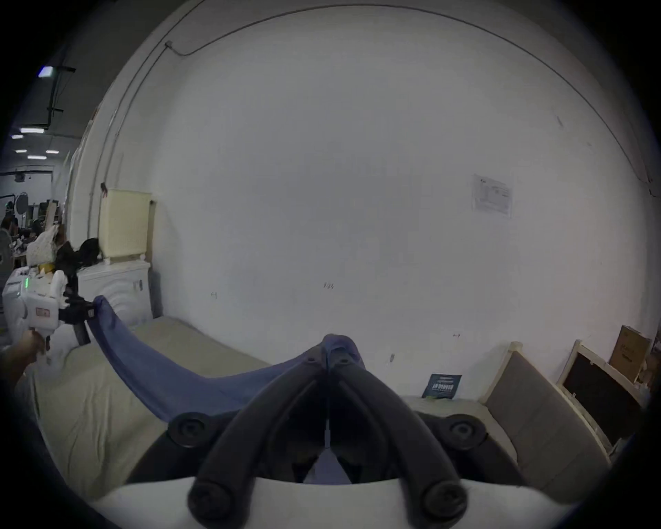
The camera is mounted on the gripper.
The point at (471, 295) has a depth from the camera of 27.6 inches.
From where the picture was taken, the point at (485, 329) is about 27.3 inches away.
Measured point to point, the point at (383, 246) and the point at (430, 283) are 9.9 inches apart.
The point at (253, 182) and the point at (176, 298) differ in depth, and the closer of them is the point at (253, 182).
